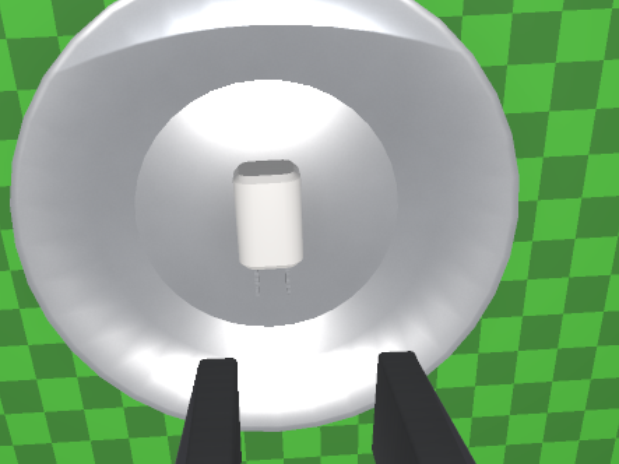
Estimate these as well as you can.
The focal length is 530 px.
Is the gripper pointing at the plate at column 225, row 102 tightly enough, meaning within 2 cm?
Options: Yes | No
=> No
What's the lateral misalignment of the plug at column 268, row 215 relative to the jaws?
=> left by 0.5 cm
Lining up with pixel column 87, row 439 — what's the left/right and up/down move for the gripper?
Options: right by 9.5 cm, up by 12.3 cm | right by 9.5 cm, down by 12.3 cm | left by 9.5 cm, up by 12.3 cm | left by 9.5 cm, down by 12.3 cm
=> left by 9.5 cm, down by 12.3 cm
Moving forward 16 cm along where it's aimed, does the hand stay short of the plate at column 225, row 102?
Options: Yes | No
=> No
